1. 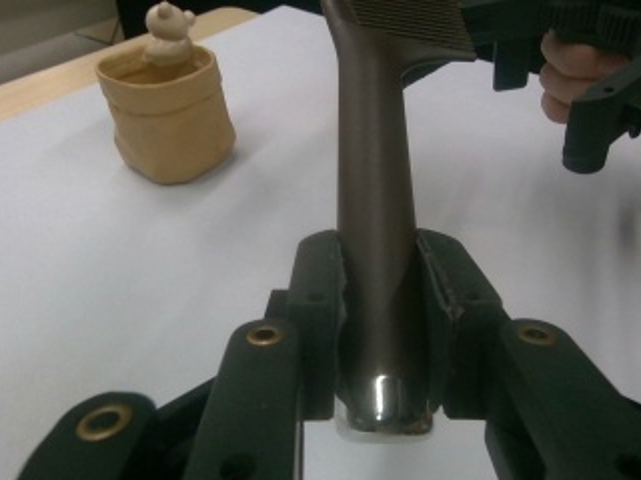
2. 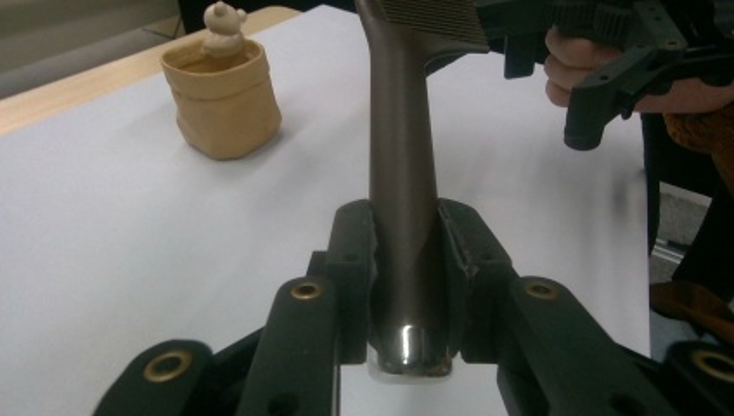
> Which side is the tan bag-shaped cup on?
left
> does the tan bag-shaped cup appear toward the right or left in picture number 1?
left
